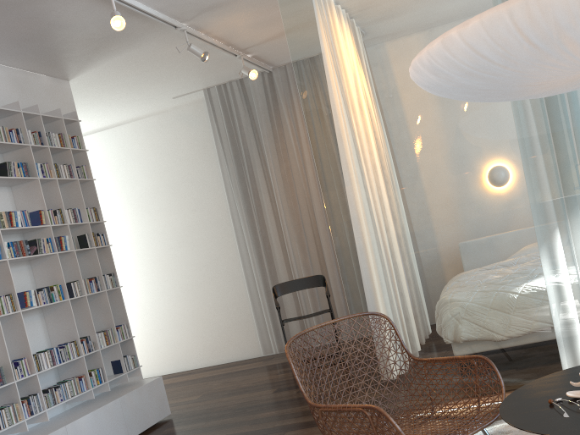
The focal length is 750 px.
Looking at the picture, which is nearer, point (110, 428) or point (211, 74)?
point (110, 428)

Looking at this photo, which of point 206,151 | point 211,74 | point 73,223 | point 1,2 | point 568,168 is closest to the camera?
point 568,168

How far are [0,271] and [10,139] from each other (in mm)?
915

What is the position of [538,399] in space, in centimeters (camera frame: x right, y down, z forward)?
(76, 55, 222)

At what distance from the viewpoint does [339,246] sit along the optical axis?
421 centimetres

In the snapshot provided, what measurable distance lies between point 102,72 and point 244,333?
10.2 ft

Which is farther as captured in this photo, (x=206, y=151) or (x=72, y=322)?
(x=206, y=151)

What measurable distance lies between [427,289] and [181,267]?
449 cm

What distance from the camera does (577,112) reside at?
382 centimetres

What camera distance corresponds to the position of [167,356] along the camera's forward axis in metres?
8.23

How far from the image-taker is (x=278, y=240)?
24.4 feet

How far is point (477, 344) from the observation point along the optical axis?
4.00 meters

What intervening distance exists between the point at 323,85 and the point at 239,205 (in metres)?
3.43

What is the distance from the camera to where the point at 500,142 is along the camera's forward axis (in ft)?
12.9

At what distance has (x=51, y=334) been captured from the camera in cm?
519

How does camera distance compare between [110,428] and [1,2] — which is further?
[110,428]

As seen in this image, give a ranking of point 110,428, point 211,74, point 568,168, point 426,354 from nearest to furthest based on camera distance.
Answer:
point 568,168
point 426,354
point 110,428
point 211,74

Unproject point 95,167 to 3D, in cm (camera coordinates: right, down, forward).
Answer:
(-213, -53, 839)

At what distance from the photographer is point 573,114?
3.82m

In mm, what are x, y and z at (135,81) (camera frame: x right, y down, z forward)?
(-1351, -1179, 6746)

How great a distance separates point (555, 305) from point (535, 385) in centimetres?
161

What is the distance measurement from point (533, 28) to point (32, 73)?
4.51 m

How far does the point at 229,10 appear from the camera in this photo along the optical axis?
17.8 feet
